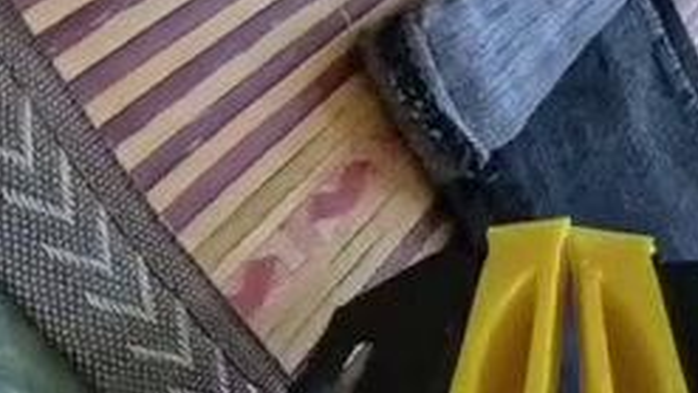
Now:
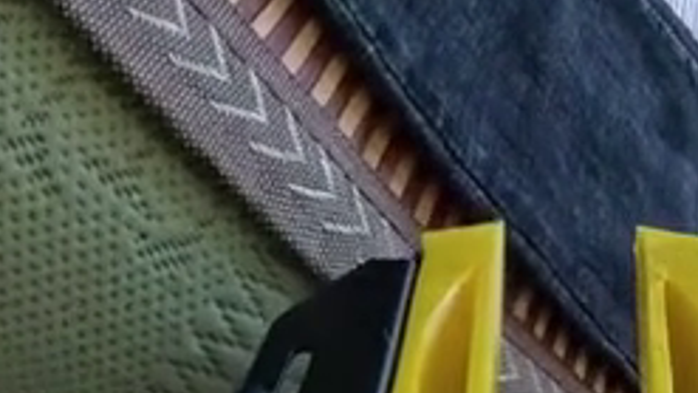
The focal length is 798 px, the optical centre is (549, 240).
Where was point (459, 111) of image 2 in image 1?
out of view
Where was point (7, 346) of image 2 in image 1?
out of view
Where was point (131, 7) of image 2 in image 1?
out of view
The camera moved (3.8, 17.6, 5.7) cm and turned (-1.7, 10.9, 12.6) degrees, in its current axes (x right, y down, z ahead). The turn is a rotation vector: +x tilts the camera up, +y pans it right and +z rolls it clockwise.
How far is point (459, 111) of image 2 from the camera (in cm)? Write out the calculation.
In image 1: out of view, so can't triangulate
Estimated depth ~ 26.0 cm
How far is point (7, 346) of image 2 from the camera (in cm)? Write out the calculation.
In image 1: out of view, so can't triangulate
Estimated depth ~ 16.1 cm
